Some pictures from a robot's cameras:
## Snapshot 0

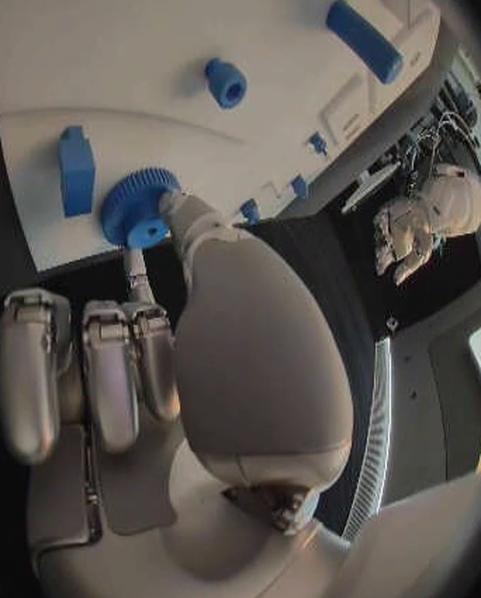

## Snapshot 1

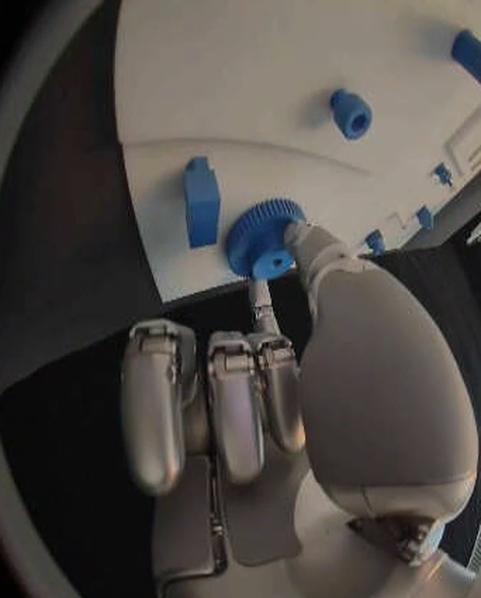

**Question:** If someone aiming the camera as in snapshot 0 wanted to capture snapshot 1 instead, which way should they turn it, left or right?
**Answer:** left

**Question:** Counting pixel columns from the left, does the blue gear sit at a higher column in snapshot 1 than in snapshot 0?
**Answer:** yes

